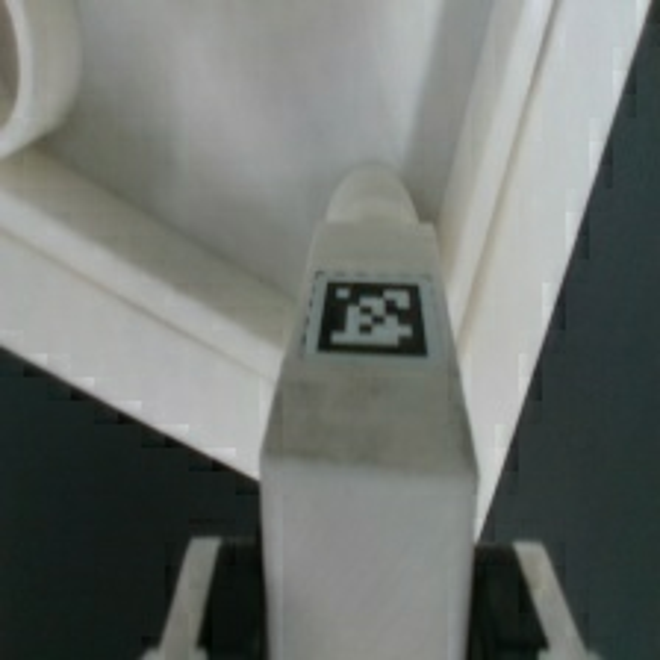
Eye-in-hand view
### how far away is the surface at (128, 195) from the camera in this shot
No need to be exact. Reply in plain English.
Depth: 15 cm.

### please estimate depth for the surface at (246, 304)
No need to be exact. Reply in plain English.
It's about 15 cm away.

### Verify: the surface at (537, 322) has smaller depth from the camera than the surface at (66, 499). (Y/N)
Y.

